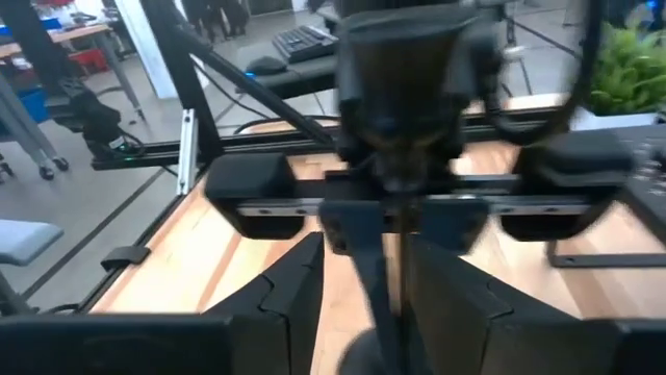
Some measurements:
- Farther one, pixel x=558, y=49 or pixel x=157, y=152?
- Pixel x=558, y=49.
- How far is it from pixel x=592, y=100 over to pixel x=162, y=89?
- ~428.1 cm.
- Could you estimate how far pixel x=592, y=100 is from the camera?
- ~41.3 cm.
- the depth at pixel x=409, y=175?
- ~14.0 cm.
- Estimate the real-world distance between pixel x=558, y=49 and pixel x=157, y=152.
- ~377.3 cm.
- Which is closest to the camera between pixel x=629, y=225 and pixel x=162, y=89?
- Pixel x=629, y=225.
- How far would I have to move to get from pixel x=629, y=225 to pixel x=409, y=175 in a straight line?
- ~35.1 cm.
- What's the depth of pixel x=344, y=266 in this frame?
- ~36.8 cm.
